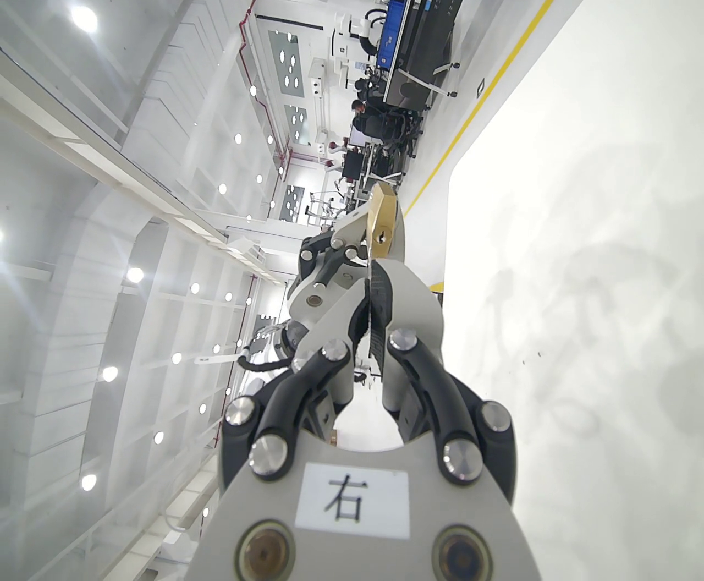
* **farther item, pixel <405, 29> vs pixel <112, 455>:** Pixel <112, 455>
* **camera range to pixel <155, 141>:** 396 cm
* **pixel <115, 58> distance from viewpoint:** 328 cm
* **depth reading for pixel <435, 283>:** 235 cm
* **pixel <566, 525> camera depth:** 18 cm
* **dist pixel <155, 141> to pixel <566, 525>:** 560 cm
